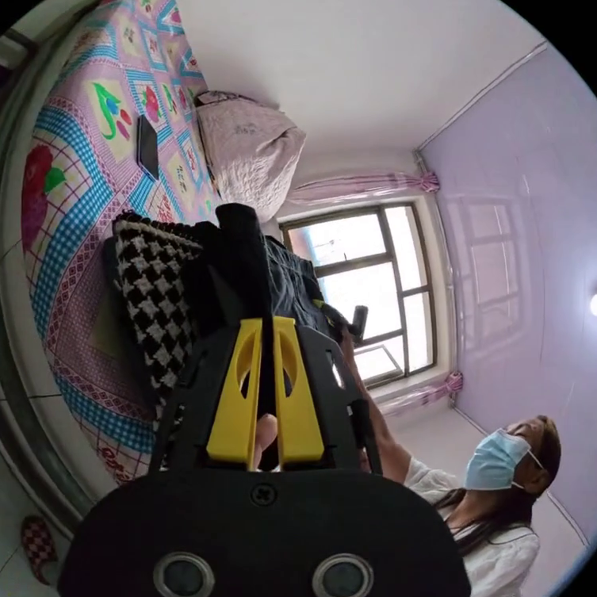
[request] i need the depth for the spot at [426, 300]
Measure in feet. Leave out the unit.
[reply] 9.4
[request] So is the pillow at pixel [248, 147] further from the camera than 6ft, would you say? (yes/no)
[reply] No.
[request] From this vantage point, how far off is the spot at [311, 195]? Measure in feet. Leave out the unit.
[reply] 7.5
